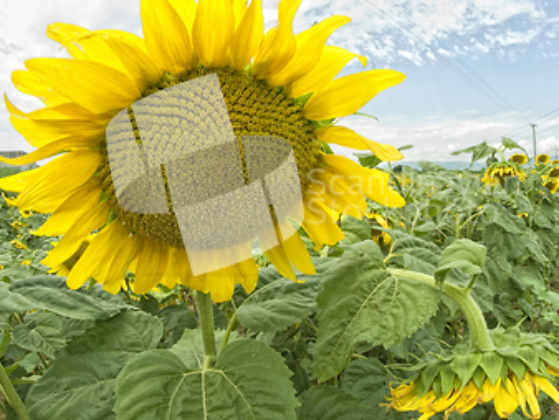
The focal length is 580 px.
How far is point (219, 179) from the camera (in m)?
0.359
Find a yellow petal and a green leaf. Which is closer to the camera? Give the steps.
Yellow petal: at (86, 83), depth ≈ 35.1 cm
Green leaf: at (57, 298), depth ≈ 45.2 cm
Depths: 35.1 < 45.2
Answer: yellow petal
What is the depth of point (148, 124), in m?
0.364
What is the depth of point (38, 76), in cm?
34.5
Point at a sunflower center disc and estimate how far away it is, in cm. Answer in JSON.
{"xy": [210, 164], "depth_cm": 35.7}
